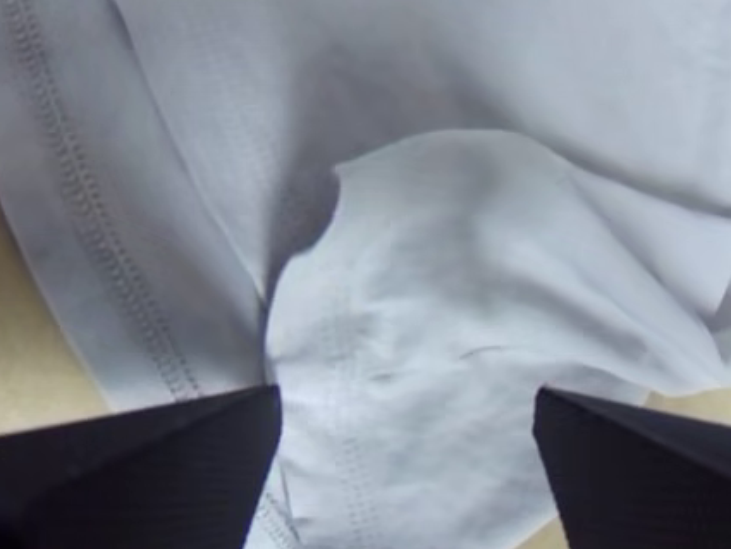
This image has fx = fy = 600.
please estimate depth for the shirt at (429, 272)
About 140 millimetres
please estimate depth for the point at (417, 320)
About 141 millimetres
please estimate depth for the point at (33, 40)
About 95 millimetres
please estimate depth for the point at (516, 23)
About 162 millimetres
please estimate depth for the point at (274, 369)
About 128 millimetres
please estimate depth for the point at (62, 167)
About 102 millimetres
